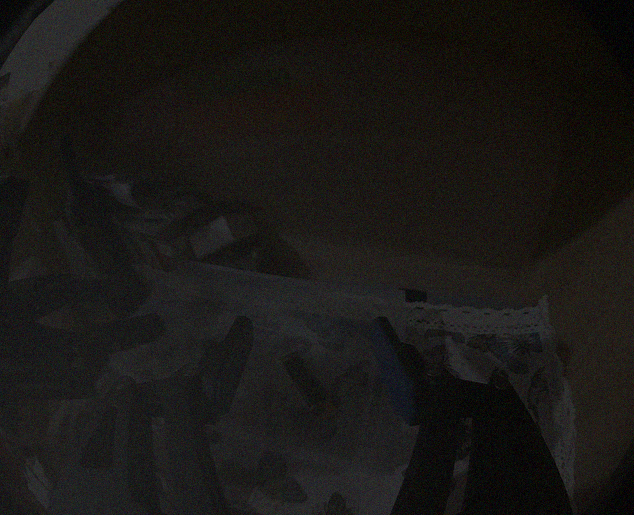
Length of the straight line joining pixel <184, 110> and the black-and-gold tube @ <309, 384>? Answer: 39.2 cm.
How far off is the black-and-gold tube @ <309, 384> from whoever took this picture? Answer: 21.1 cm.
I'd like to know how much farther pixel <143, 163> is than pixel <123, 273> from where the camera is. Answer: 6.7 cm.
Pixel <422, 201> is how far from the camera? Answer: 27.6 cm.
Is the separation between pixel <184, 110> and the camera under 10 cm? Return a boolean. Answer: False
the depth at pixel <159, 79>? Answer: 24.4 cm.
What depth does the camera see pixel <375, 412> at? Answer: 19.1 cm.
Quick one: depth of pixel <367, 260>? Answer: 34.7 cm.
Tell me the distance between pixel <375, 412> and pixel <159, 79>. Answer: 52.1 cm.
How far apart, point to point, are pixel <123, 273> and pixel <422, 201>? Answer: 41.9 cm.
